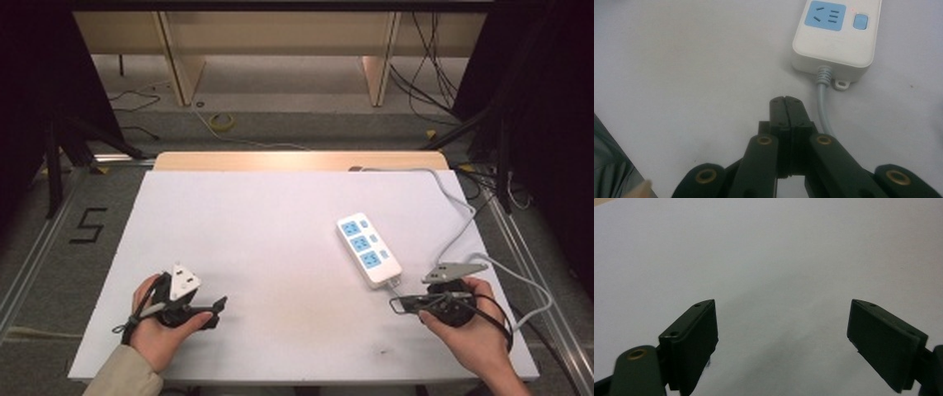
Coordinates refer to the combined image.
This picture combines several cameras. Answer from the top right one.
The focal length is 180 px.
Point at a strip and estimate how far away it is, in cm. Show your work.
Pixel: (834, 37)
Opposite edges: (795, 35), (875, 46)
Apparent size = √((875 − 795)² + (46 − 35)²) = 81 px
True size ≈ 6.9 cm
Depth = focal length × true size / apparent size = 180 × 6.9 / 81 = 15.3 cm
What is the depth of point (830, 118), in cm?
16.0
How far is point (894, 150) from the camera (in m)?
0.15
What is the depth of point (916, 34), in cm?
18.7
